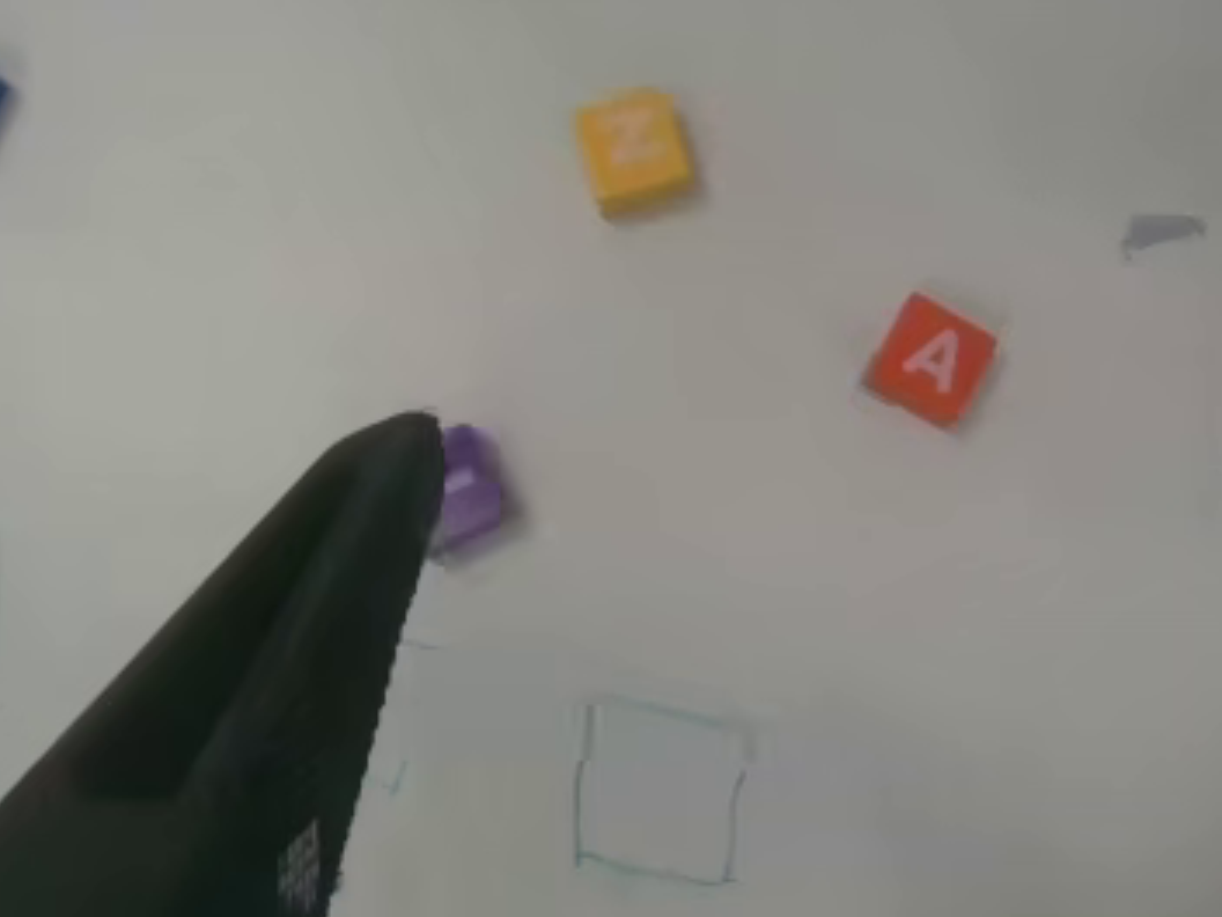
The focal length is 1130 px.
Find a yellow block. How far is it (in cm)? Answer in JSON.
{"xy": [633, 151], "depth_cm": 33.3}
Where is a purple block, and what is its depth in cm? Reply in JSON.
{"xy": [473, 512], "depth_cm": 32.1}
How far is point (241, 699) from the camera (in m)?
0.08
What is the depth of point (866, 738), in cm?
34.0
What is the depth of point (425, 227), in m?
0.34
